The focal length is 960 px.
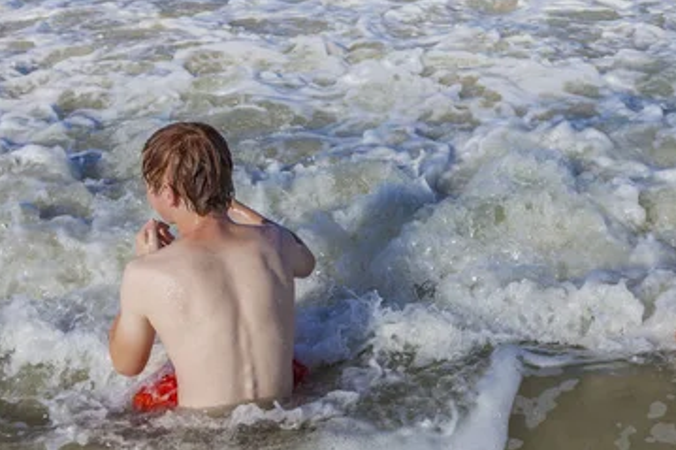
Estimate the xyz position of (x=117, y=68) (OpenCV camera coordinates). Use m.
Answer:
(-1.72, -1.22, 7.70)

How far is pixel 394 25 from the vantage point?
8.69m

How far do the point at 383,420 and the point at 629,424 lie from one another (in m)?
0.85

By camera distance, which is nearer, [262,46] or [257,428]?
[257,428]

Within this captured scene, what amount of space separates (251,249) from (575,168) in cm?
272

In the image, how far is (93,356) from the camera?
12.8 ft

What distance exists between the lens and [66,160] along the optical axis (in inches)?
231

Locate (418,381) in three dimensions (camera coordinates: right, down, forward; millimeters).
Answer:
(308, 594, 3630)

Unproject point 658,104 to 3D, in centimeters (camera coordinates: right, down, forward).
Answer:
(218, -82, 645)

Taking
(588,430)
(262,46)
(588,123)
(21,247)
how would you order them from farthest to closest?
(262,46)
(588,123)
(21,247)
(588,430)

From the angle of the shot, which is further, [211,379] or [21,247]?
[21,247]

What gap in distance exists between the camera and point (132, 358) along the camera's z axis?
3.44 metres

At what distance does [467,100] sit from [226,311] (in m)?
3.83

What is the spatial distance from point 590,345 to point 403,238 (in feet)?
4.14

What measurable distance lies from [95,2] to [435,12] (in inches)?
137

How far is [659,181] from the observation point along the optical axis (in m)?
5.19

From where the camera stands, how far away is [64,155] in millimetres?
5937

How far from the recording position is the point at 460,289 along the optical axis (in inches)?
169

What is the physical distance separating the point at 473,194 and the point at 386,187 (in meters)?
0.49

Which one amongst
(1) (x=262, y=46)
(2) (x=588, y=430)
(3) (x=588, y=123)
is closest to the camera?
(2) (x=588, y=430)

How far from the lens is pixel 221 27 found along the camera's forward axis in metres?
8.81

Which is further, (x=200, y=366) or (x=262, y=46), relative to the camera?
(x=262, y=46)

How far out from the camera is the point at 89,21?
362 inches
